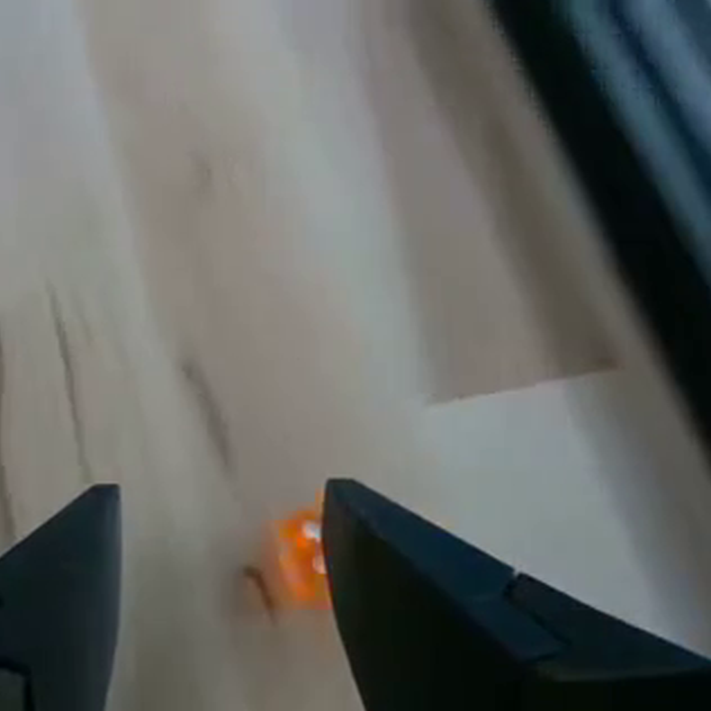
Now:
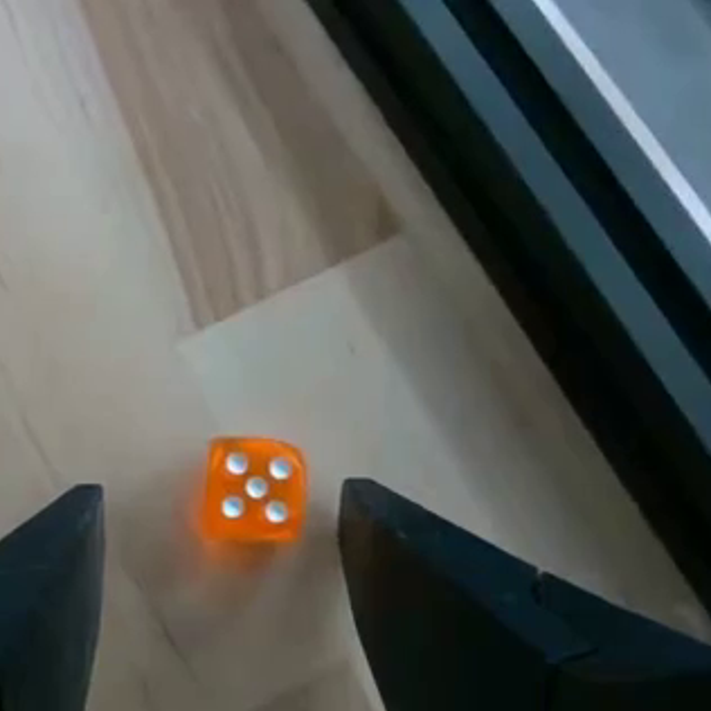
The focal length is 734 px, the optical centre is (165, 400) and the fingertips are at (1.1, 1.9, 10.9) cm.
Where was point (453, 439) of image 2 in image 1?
[642, 550]
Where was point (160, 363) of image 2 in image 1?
[401, 423]
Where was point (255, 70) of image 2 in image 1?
[514, 209]
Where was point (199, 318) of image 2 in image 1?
[440, 393]
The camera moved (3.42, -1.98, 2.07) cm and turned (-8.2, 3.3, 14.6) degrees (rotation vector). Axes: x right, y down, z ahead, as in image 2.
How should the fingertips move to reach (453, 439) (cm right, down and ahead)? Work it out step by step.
Match in image 1: (642, 550)
Lens distortion: small
With the camera's turn undone = (642, 550) rotated by (8.2, -3.3, -14.6) degrees = (589, 327)
Disparity in x = 589 − 453 = 136 px
Pixels from centre = 589 − 165 = 424 px
Depth = (focal length × move right − pixels from centre × move ahead) ÷ disparity = (734 × 3.42 − 424 × 2.07) ÷ 136 = (2510.28 − 877.68) ÷ 136 = 1632.6 ÷ 136 = 12.0 cm
Right of the camera = (x − centre x) × depth ÷ focal length = (453 − 165) × 12.0 ÷ 734 = 4.7 cm
Down from the camera = (y − centre y) × depth ÷ focal length = (439 − 400) × 12.0 ÷ 734 = 0.6 cm
From the fingertips = (right, down, depth) − fingertips = (4.7, 0.6, 12.0) − (1.1, 1.9, 10.9) = (3.6, -1.3, 1.1) cm
Between the fingers? maybe
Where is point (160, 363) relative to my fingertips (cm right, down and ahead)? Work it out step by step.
Match in image 1: (401, 423)
Lens distortion: small
With the camera's turn undone = (401, 423) rotated by (8.2, -3.3, -14.6) degrees = (343, 264)
Disparity in x = 343 − 160 = 183 px
Pixels from centre = 343 − 165 = 178 px
Depth = (focal length × move right − pixels from centre × move ahead) ÷ disparity = (734 × 3.42 − 178 × 2.07) ÷ 183 = (2510.28 − 368.46) ÷ 183 = 2141.82 ÷ 183 = 11.7 cm
Right of the camera = (x − centre x) × depth ÷ focal length = (160 − 165) × 11.7 ÷ 734 = -0.1 cm
Down from the camera = (y − centre y) × depth ÷ focal length = (363 − 400) × 11.7 ÷ 734 = -0.6 cm
From the fingertips = (right, down, depth) − fingertips = (-0.1, -0.6, 11.7) − (1.1, 1.9, 10.9) = (-1.2, -2.5, 0.8) cm
Between the fingers? no
